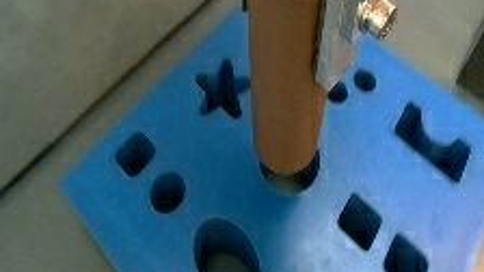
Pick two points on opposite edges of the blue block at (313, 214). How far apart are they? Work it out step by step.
Actual span ≈ 24.9 cm
Opposite edges: (96, 148), (475, 263)
Apparent span = √((475 − 96)² + (263 − 148)²) = 396 px
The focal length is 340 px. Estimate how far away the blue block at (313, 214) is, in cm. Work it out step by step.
Distance = focal length × actual span / apparent span = 340 × 24.9 / 396 = 21.4 cm
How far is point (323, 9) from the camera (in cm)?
12.2
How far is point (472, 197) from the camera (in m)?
0.22
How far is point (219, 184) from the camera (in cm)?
22.1
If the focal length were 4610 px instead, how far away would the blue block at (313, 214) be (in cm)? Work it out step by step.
Distance = focal length × actual span / apparent span = 4610 × 24.9 / 396 = 289.9 cm
